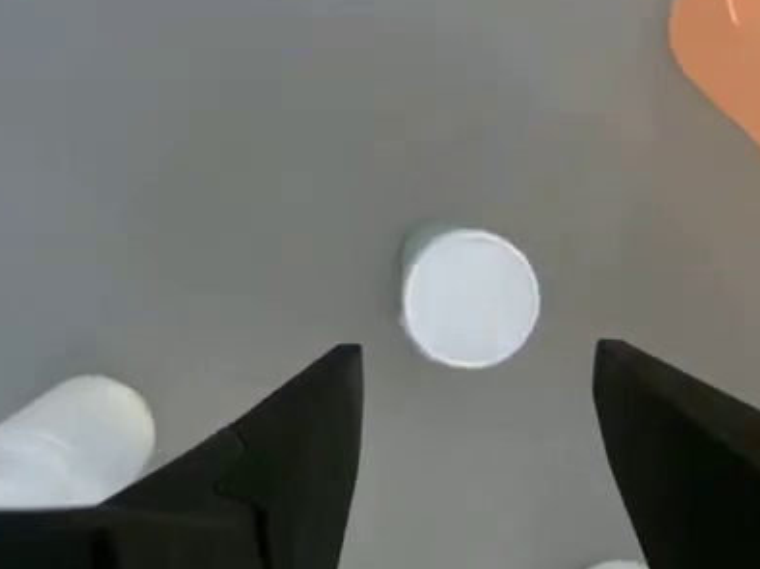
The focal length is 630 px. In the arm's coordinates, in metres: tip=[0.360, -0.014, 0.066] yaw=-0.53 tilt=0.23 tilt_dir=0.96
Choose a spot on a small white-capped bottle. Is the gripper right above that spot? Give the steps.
Small white-capped bottle: pixel (473, 298)
Where the gripper would land: (490, 355)
Error right in the picture: about -0.003 m
Error up in the picture: about 0.012 m
Picture right, in the arm's axes = (cos(yaw), sin(yaw)) = (cos(-0.53), sin(-0.53)) = (0.863, -0.506)
Picture up, in the arm's axes = (-sin(yaw), cos(yaw)) = (0.506, 0.863)
Move = error right * picture right + error up * picture up = -0.003 * (0.863, -0.506) + 0.012 * (0.506, 0.863) = (0.003, 0.012) m
Goal = tip + move = (0.360, -0.014) + (0.003, 0.012) = (0.363, -0.002) m
Length of the move = sqrt(0.003^2 + 0.012^2) = 0.012 m
Lined up (within 0.02 m)? 0.012 < 0.02, so yes
